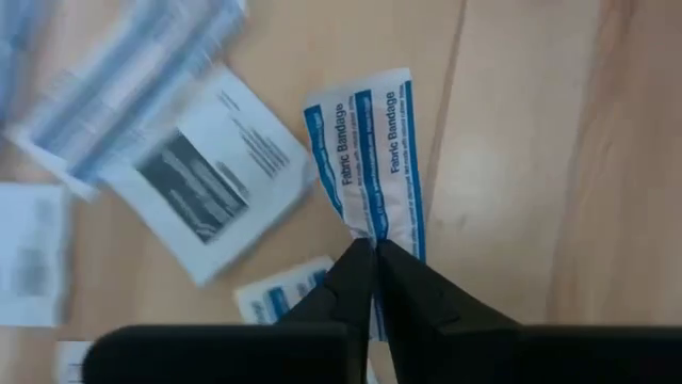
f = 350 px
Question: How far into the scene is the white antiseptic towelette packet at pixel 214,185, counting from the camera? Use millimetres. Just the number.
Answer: 117

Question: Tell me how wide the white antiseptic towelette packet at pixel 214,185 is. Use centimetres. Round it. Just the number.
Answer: 6

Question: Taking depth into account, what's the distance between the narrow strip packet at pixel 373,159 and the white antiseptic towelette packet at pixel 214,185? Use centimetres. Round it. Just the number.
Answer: 6

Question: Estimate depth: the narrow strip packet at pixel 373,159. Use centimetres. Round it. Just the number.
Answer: 10

